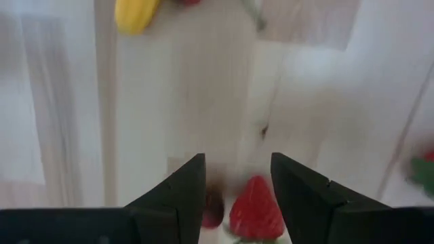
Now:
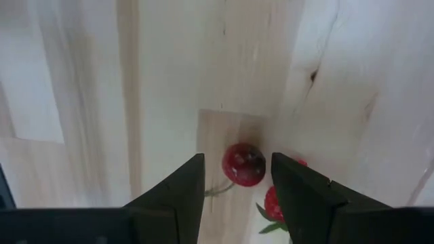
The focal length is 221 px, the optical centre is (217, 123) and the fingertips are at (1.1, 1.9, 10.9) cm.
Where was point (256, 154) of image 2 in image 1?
[217, 200]
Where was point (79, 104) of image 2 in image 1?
[61, 149]
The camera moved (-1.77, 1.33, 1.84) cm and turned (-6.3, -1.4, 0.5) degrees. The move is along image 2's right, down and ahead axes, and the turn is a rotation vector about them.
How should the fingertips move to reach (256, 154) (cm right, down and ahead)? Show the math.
Match in image 1: (217, 200)
Lens distortion: small
With the camera's turn undone = (217, 200) rotated by (6.3, 1.4, -0.5) degrees = (223, 174)
Parallax in x = 223 - 256 = -33 px
Pixels from centre = 223 - 217 = 6 px
Depth = (focal length · move right - pixels from centre · move ahead) / parallax = (221 · (-1.77) - 6 · 1.84) / (-33) = (-391.17 - 11.04) / (-33) = -402.21 / (-33) = 12.2 cm
Right of the camera = (x - centre x) · depth / focal length = (256 - 217) · 12.2 / 221 = 2.2 cm
Down from the camera = (y - centre y) · depth / focal length = (154 - 123) · 12.2 / 221 = 1.7 cm
Offset = (right, down, depth) - fingertips = (2.2, 1.7, 12.2) - (1.1, 1.9, 10.9) = (1.1, -0.2, 1.3) cm
Would the fingertips close on that exact spot? maybe
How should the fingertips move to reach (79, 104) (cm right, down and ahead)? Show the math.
Match in image 1: (61, 149)
Lens distortion: small
With the camera's turn undone = (61, 149) rotated by (6.3, 1.4, -0.5) degrees = (70, 126)
Parallax in y = 126 - 104 = 22 px
Pixels from centre = 126 - 123 = 3 px
Depth = (focal length · move down - pixels from centre · move ahead) / parallax = (221 · 1.33 - 3 · 1.84) / 22 = (293.93 - 5.52) / 22 = 288.41 / 22 = 13.1 cm
Right of the camera = (x - centre x) · depth / focal length = (79 - 217) · 13.1 / 221 = -8.2 cm
Down from the camera = (y - centre y) · depth / focal length = (104 - 123) · 13.1 / 221 = -1.1 cm
Offset = (right, down, depth) - fingertips = (-8.2, -1.1, 13.1) - (1.1, 1.9, 10.9) = (-9.3, -3.0, 2.2) cm
Would the fingertips close on that exact spot? no
